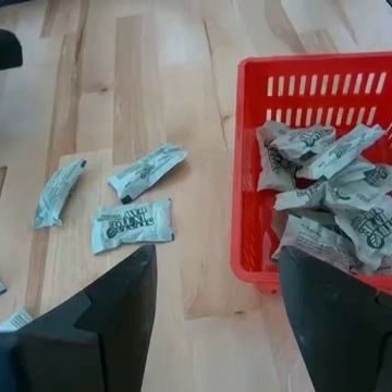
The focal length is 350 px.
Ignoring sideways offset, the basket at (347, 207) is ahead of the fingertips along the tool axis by 7.5 centimeters.
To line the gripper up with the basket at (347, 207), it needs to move 7.3 centimeters to the right.
